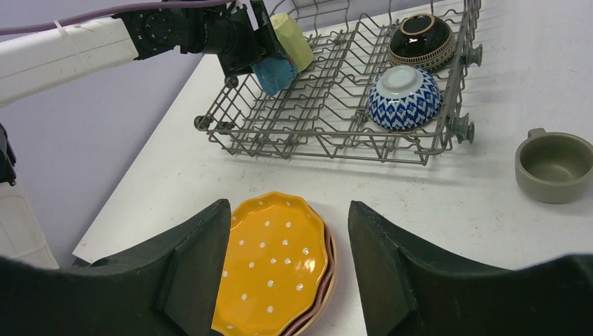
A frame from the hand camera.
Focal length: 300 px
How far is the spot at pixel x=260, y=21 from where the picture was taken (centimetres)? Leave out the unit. 51.4
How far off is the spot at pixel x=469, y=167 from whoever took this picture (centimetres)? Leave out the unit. 39.7
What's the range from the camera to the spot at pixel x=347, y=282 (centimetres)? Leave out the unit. 38.7
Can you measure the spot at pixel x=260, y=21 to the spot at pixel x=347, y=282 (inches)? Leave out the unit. 17.1
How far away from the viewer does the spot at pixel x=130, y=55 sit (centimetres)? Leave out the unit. 38.0
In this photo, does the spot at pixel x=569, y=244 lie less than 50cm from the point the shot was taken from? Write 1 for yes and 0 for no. 1
